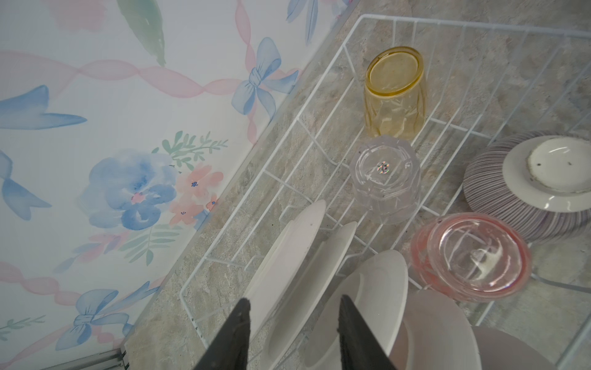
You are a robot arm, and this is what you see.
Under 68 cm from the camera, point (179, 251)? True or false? true
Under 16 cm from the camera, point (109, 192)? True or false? false
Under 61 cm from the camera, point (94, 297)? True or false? true
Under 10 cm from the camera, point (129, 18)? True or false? false
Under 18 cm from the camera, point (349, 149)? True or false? false
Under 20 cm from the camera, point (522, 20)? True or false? false
